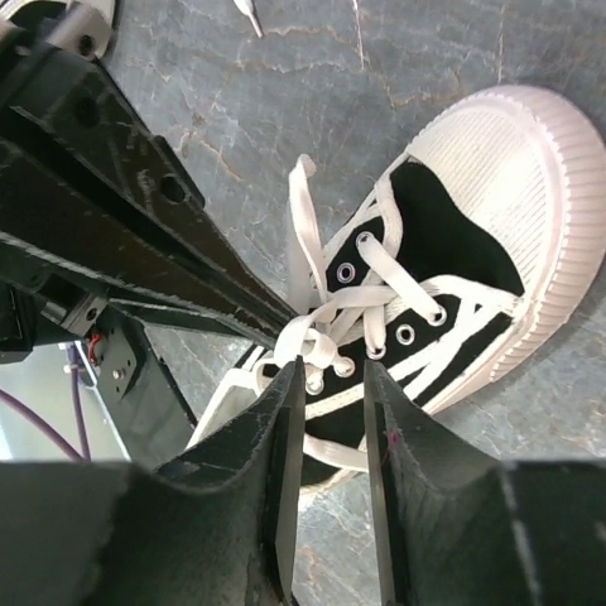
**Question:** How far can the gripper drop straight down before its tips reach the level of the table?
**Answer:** around 10.8 cm

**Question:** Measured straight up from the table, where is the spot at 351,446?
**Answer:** around 5.5 cm

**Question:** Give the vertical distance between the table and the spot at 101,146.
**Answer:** around 15.3 cm

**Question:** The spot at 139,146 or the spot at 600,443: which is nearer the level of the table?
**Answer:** the spot at 600,443

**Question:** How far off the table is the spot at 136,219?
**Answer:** around 13.9 cm

